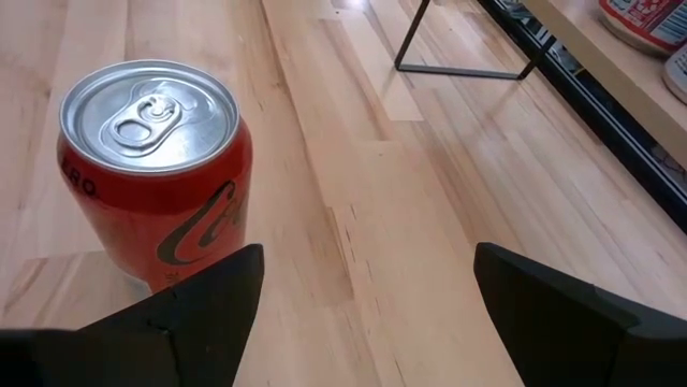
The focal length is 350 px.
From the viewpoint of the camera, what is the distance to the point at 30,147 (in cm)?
22.9

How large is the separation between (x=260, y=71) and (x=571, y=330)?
0.329 metres

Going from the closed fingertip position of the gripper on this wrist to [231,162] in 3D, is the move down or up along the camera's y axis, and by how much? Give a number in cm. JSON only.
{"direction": "up", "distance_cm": 3.0}

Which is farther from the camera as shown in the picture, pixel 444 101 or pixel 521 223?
pixel 444 101

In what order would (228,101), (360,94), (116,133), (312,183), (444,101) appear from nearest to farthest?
1. (116,133)
2. (228,101)
3. (312,183)
4. (360,94)
5. (444,101)

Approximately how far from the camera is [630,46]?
0.214 meters

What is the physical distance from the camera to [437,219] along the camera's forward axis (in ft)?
0.947

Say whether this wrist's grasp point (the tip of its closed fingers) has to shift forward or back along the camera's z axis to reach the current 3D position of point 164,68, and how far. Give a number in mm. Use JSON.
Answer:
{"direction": "forward", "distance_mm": 21}

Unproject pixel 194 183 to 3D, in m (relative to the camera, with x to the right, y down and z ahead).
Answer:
(-0.048, -0.004, 0.114)

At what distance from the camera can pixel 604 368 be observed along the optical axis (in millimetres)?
61

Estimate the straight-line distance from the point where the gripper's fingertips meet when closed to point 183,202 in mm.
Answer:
65

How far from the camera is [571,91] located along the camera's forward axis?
0.475 metres

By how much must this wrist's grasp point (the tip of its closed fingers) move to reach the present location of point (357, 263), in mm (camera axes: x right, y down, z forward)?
(2, 30, 135)

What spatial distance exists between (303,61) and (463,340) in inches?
11.68

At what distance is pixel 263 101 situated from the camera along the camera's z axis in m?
0.314

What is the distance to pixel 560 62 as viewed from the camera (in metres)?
0.496

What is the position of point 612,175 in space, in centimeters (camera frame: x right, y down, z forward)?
(31.7, -2.2, 40.1)

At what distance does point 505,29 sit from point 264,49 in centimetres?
41.5

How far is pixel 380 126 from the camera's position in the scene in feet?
1.107

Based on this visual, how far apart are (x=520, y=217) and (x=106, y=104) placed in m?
0.319

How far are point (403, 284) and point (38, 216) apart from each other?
9.17 inches

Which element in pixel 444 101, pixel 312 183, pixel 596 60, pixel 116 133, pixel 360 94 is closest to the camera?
pixel 116 133

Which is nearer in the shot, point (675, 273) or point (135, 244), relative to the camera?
point (135, 244)

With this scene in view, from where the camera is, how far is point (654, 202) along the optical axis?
0.392 m

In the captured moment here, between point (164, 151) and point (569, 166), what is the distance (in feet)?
1.371

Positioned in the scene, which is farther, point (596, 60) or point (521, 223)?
point (521, 223)

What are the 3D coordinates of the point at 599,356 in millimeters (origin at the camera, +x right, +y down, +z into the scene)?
(47, 29, 62)
